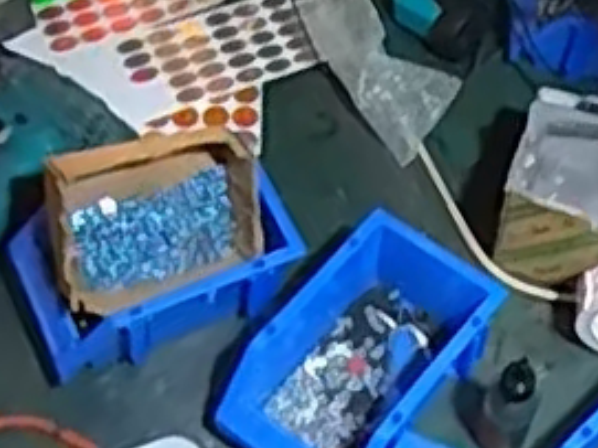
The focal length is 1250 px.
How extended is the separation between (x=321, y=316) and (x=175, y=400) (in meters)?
0.12

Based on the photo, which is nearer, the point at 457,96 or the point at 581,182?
the point at 581,182

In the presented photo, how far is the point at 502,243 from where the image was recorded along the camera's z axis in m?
0.92

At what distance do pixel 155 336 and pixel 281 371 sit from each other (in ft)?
0.30

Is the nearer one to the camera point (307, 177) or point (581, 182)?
point (581, 182)

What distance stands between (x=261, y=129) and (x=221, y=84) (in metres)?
0.07

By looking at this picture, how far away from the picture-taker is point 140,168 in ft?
2.85

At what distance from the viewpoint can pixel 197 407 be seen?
0.89 m

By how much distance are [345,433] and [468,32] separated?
1.233 feet

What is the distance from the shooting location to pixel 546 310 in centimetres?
92.8

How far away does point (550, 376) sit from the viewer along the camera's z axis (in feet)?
2.95

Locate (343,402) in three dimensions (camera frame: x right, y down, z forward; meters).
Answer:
(0.031, 0.124, 0.875)

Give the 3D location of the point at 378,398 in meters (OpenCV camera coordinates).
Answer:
(0.056, 0.122, 0.880)

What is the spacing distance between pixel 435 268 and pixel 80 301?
10.22 inches

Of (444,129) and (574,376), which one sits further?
(444,129)

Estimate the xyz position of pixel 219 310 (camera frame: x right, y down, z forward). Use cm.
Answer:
(-5.5, 6.1, 88.9)

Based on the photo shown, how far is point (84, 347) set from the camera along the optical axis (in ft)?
2.83

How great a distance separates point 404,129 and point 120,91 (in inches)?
10.04

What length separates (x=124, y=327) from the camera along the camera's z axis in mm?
844

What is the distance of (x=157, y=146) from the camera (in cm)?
87.0

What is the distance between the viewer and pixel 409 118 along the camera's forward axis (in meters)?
1.00
